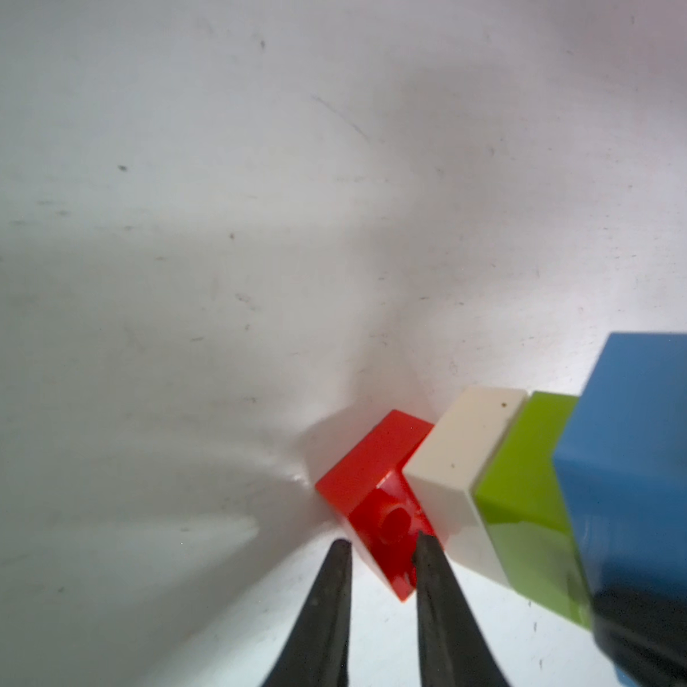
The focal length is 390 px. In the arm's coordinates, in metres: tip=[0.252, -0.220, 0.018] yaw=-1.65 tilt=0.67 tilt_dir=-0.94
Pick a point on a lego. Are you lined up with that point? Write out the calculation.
Lego: at (366, 490)
Going straight down, the gripper lands at: (386, 556)
Gap right in the image ~ -0.007 m
Gap up in the image ~ 0.017 m
Image right, in the arm's axes = (cos(yaw), sin(yaw)) = (cos(-1.65), sin(-1.65)) = (-0.079, -0.997)
Image up, in the arm's axes = (-sin(yaw), cos(yaw)) = (0.997, -0.079)
Move = gap right * image right + gap up * image up = -0.007 * (-0.079, -0.997) + 0.017 * (0.997, -0.079) = (0.018, 0.006) m
New position = tip + move = (0.252, -0.220) + (0.018, 0.006) = (0.270, -0.214) m
Distance to move = sqrt(0.018**2 + 0.006**2) = 0.019 m
Lined up (within 0.02 m)? 0.019 < 0.02, so yes
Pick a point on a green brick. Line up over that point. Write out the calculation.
Green brick: at (518, 499)
Going straight down, the gripper lands at: (386, 556)
Gap right in the image ~ 0.009 m
Gap up in the image ~ 0.024 m
Image right, in the arm's axes = (cos(yaw), sin(yaw)) = (cos(-1.65), sin(-1.65)) = (-0.079, -0.997)
Image up, in the arm's axes = (-sin(yaw), cos(yaw)) = (0.997, -0.079)
Move = gap right * image right + gap up * image up = 0.009 * (-0.079, -0.997) + 0.024 * (0.997, -0.079) = (0.023, -0.011) m
New position = tip + move = (0.252, -0.220) + (0.023, -0.011) = (0.275, -0.231) m
Distance to move = sqrt(0.023**2 + (-0.011)**2) = 0.025 m
Lined up to begin with (within 0.02 m)? 0.025 >= 0.02, so no
